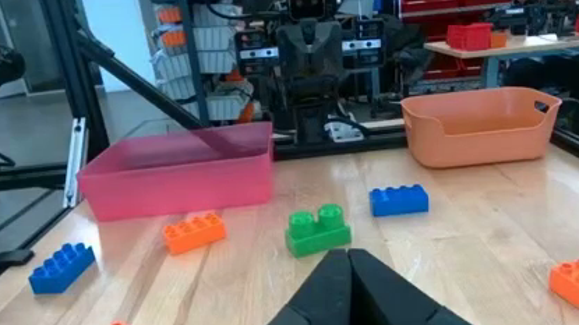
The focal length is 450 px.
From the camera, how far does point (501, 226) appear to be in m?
0.451

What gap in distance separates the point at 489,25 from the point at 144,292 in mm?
2363

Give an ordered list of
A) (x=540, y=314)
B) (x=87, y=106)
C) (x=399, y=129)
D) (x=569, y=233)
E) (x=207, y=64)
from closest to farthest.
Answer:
(x=540, y=314) < (x=569, y=233) < (x=87, y=106) < (x=399, y=129) < (x=207, y=64)

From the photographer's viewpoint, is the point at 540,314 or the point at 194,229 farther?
the point at 194,229

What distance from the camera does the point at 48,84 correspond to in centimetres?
451.2

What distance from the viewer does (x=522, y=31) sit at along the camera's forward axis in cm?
246.4

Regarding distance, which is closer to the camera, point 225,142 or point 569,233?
point 569,233

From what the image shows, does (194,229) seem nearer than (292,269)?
No

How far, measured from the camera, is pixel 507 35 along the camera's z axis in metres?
2.445

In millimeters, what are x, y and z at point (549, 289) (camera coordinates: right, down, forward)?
(208, 102, 347)

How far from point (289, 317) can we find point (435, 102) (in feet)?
2.213

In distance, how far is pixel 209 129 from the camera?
2.384 feet

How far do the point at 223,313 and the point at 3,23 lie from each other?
4970 millimetres

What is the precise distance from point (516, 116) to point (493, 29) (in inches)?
79.12

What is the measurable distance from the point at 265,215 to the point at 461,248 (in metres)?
0.231

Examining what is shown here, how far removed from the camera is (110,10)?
444.9cm

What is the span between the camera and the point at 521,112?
68.3 centimetres

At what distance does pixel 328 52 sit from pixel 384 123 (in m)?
0.319

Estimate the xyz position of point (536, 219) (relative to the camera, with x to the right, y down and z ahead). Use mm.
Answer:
(256, 59, 455)

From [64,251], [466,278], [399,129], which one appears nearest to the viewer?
[466,278]

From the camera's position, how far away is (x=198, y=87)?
2565 mm

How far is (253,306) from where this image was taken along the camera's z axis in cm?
37.6

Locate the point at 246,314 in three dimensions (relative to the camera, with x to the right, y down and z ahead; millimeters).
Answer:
(-35, 126, 367)
